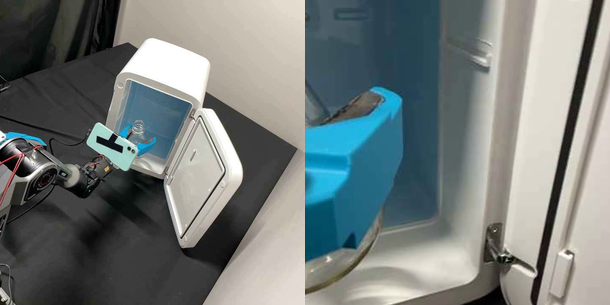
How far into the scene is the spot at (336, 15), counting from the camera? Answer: 34.2 cm
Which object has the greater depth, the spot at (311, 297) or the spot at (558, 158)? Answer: the spot at (311, 297)
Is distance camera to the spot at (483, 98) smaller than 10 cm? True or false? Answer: false
